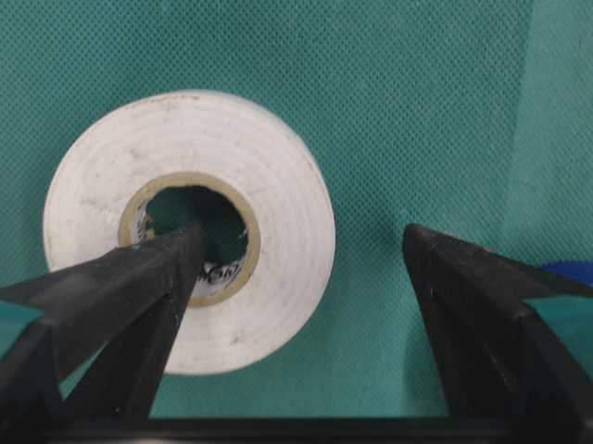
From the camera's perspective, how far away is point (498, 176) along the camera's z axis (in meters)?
0.170

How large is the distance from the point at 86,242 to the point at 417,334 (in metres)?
0.102

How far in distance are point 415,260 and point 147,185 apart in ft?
0.234

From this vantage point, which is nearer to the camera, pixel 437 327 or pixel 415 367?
pixel 437 327

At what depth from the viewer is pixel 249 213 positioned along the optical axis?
0.499 feet

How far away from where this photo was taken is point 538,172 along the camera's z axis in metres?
0.170

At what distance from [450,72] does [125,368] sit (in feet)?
0.372

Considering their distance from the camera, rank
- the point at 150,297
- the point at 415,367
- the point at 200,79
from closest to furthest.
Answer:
the point at 150,297
the point at 200,79
the point at 415,367

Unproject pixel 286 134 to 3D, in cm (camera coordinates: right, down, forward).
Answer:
(0.0, -2.1, 14.7)

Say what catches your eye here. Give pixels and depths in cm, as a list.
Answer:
- white tape (289, 222): 15.3 cm

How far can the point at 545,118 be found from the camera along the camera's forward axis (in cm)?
16.6

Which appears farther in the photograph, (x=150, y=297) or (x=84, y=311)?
(x=150, y=297)

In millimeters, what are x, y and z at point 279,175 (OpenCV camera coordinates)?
(-2, -11, 149)

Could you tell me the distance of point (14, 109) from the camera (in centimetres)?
16.2

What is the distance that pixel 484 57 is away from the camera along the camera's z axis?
16.1 cm

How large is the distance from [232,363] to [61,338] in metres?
0.077

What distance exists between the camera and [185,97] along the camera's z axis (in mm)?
144

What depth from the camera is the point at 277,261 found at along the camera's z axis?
0.156 m
